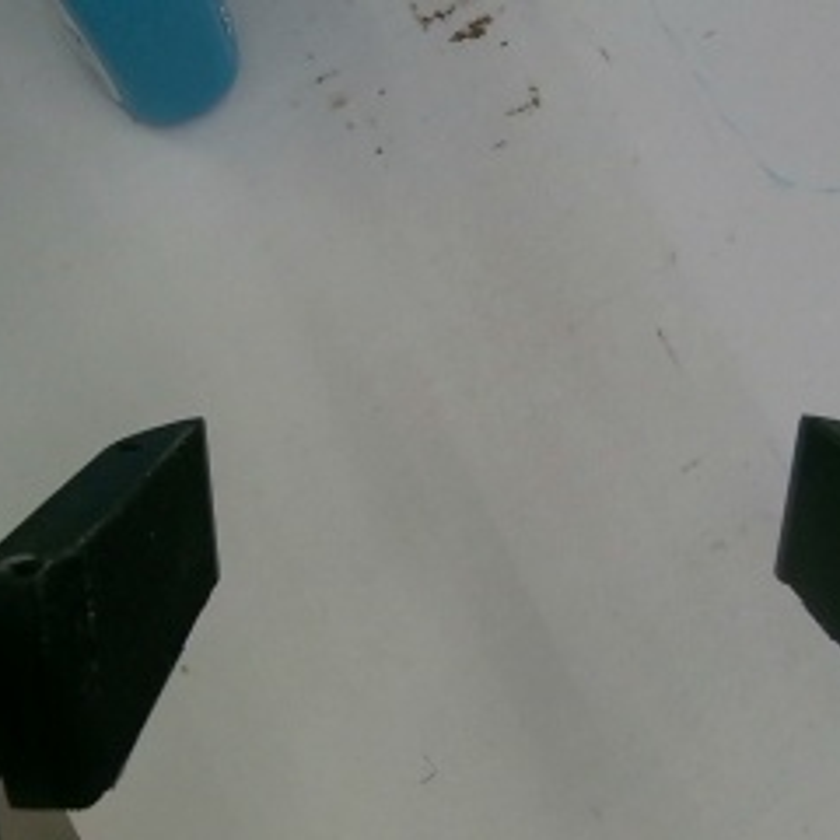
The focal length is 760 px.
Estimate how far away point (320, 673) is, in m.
0.237
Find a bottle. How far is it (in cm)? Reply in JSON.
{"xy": [152, 54], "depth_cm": 21.8}
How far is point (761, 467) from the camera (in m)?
0.251
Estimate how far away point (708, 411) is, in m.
0.252
